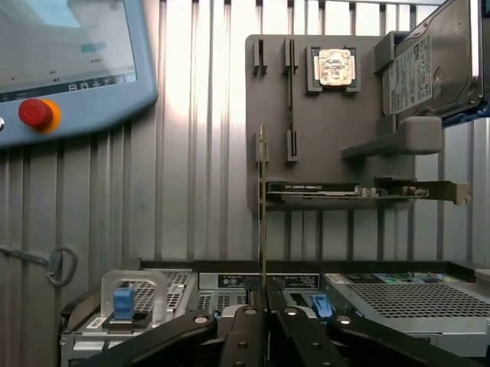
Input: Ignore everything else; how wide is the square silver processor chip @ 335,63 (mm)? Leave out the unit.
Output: 41
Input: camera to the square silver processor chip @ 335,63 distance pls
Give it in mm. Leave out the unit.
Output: 357
